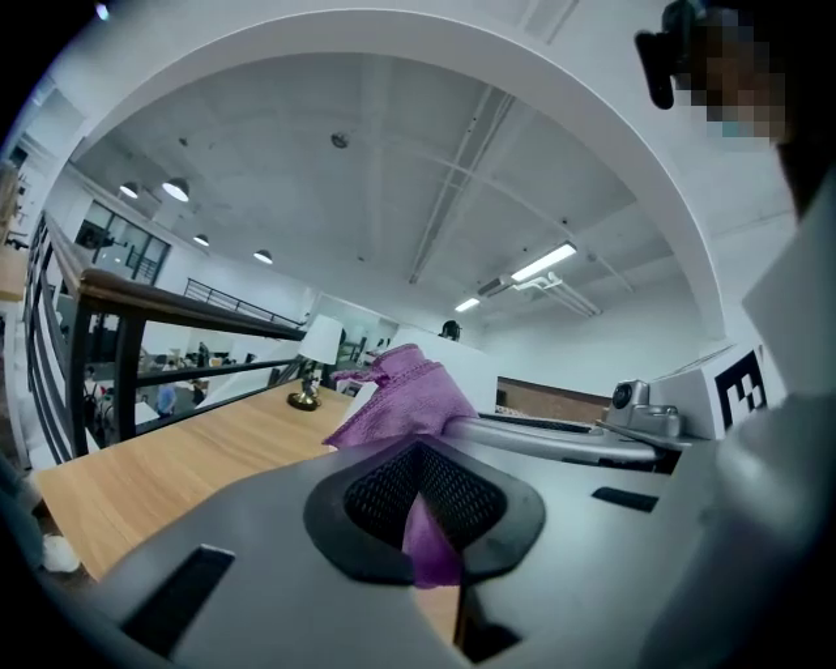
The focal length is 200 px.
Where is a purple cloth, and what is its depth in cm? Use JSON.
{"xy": [416, 397], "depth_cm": 11.5}
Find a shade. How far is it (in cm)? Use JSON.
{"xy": [320, 345], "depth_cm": 72.0}
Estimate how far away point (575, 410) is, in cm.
271.4
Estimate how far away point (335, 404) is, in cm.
95.7
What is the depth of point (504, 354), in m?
5.145
